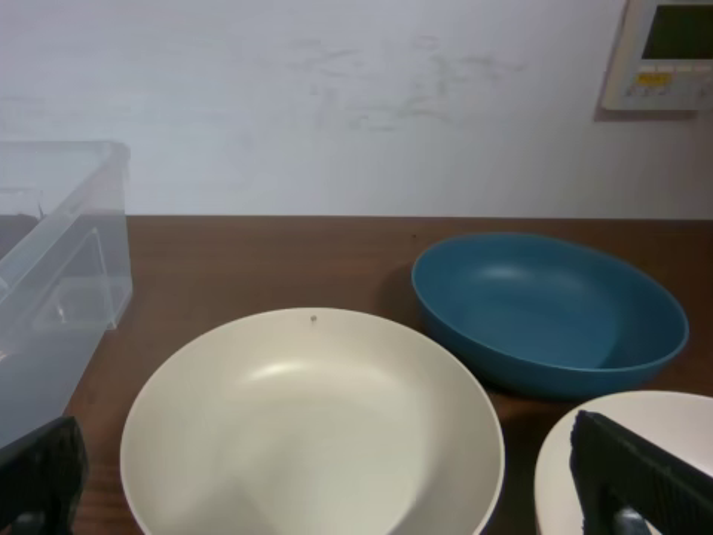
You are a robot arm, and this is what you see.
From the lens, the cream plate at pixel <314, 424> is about 32.1 cm away.
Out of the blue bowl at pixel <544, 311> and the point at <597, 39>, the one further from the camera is the point at <597, 39>.
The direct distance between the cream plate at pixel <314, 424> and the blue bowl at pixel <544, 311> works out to 25.0 cm.
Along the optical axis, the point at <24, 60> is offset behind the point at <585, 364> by 11.0 cm.
